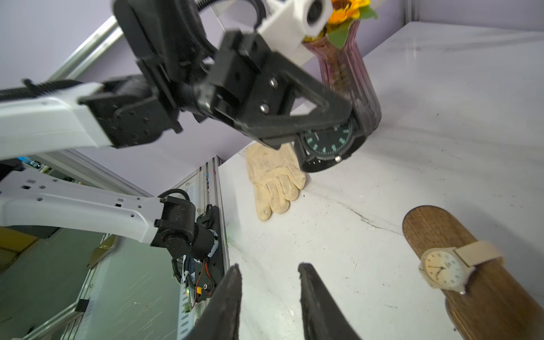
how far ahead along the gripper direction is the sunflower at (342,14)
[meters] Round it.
0.23 m
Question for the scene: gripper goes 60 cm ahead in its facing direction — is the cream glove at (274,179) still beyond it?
No
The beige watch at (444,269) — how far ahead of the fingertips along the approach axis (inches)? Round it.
2 in
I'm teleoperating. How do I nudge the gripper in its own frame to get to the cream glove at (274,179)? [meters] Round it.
Right by 0.01 m, down by 0.14 m and forward by 0.33 m
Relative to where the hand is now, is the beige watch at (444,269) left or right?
Right
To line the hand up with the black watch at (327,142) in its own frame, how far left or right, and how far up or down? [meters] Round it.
Right by 0.05 m and up by 0.04 m
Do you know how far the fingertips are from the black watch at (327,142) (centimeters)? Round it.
10 cm
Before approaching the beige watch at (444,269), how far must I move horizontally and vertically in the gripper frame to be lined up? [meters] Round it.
Right by 0.16 m and down by 0.07 m
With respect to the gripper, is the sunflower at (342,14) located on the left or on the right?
Right
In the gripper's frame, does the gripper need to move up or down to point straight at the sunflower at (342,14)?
Up
